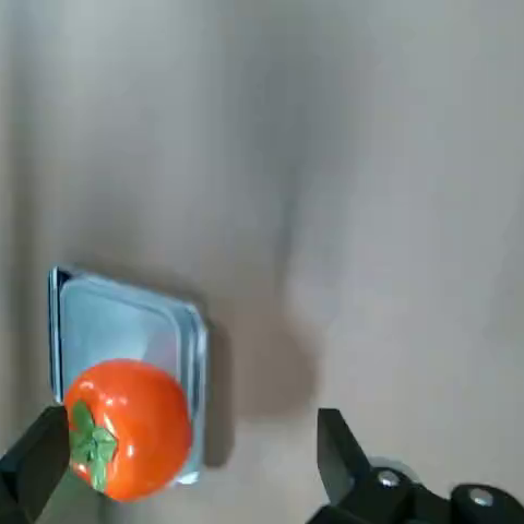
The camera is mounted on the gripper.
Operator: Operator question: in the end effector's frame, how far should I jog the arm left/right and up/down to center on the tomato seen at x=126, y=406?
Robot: Left 4.6 cm, down 3.9 cm.
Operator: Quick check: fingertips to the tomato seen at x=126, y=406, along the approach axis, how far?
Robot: ~8.7 cm.
